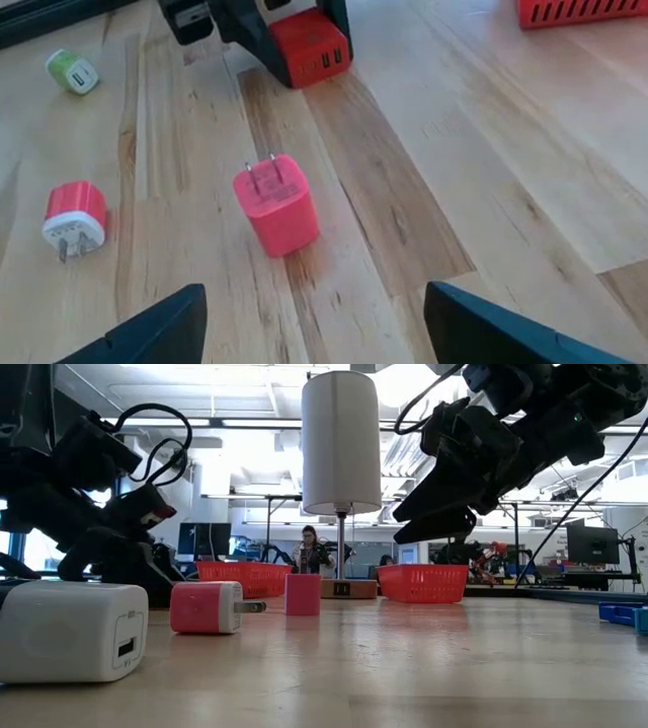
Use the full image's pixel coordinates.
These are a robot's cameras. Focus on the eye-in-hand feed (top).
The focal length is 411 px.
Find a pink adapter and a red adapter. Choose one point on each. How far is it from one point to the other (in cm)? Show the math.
Pink adapter: pixel (277, 207), depth ≈ 19.3 cm
Red adapter: pixel (307, 54), depth ≈ 29.4 cm
Offset in the image plane ≈ 11.8 cm
Depth offset = 29.4 - 19.3 = 10.1 cm
Total distance = √(offset in the image plane² + depth offset²) = √(11.8² + 10.1²) = 15.5 cm
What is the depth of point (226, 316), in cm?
20.8
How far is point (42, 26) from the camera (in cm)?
48.0
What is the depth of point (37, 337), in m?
0.23
